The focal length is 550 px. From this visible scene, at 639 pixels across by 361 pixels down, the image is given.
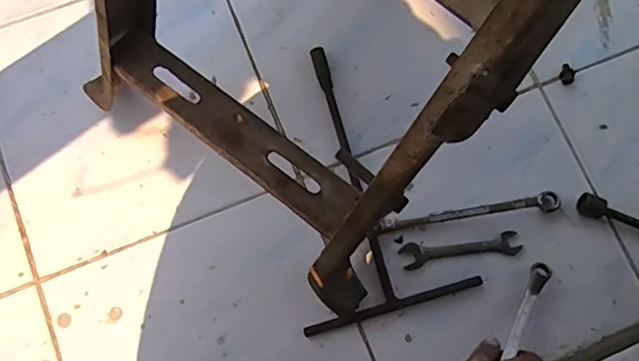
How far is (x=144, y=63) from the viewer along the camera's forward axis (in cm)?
55.2

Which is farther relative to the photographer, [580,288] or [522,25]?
[580,288]

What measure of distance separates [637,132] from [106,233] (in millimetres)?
612

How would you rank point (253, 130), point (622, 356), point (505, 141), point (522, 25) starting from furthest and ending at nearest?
point (505, 141) → point (622, 356) → point (253, 130) → point (522, 25)

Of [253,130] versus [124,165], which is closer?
[253,130]

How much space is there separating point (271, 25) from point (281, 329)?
35.0 cm

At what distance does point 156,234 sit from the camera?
23.71 inches

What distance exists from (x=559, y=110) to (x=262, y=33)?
1.175ft

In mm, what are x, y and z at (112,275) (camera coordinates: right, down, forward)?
(-221, 102, 591)

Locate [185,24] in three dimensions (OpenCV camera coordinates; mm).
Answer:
(-157, -182, 646)

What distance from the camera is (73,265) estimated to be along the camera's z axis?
0.592 m

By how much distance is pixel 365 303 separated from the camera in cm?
58.4

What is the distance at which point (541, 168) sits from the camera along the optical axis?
0.627m

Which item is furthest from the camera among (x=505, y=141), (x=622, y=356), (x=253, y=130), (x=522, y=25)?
(x=505, y=141)

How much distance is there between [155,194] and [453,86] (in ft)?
1.358

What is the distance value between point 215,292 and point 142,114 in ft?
0.702

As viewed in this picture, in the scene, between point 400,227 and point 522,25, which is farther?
point 400,227

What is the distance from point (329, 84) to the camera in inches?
25.12

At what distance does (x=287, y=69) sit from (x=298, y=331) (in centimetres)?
29.4

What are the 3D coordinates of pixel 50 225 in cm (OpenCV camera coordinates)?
(-29.2, 4.9, 60.0)

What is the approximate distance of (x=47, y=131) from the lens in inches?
24.52

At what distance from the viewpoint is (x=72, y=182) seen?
61.0 cm

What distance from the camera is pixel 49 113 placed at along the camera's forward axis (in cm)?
62.8
